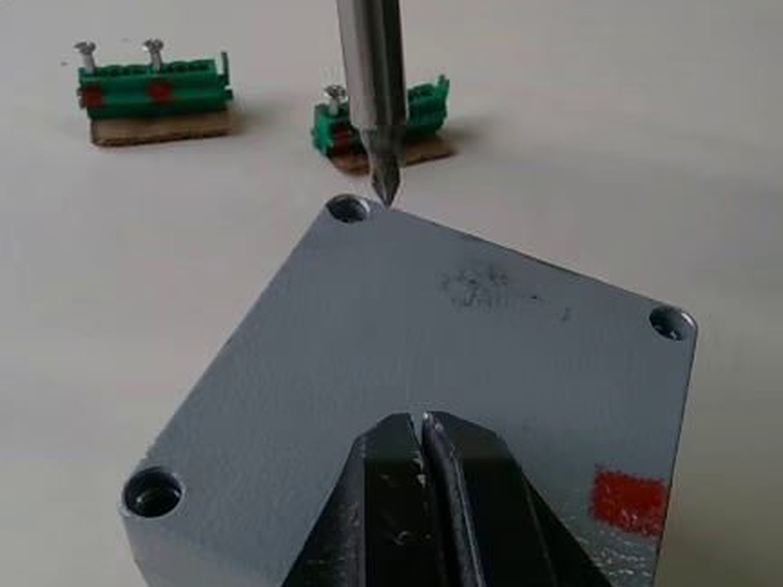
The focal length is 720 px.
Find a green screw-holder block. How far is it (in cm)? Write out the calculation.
Position in the image: (189, 86)
Opposite edges: (78, 97), (229, 81)
Apparent size = sqrt((229 - 78)^2 + (97 - 81)^2) = 152 px
Physical size ≈ 4.7 cm
Distance from the camera = focal length * physical size / apparent size = 720 * 4.7 / 152 = 22.3 cm
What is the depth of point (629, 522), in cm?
10.1
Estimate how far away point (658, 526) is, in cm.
10.0
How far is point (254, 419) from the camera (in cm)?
10.6
